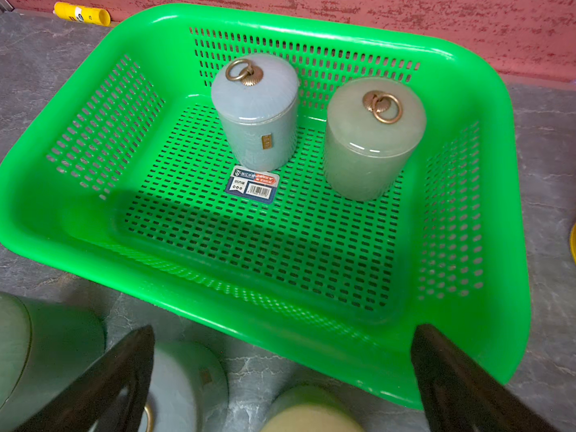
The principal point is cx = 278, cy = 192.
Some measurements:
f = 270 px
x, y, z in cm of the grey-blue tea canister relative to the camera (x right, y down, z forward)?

(-1.8, -5.5, 23.1)

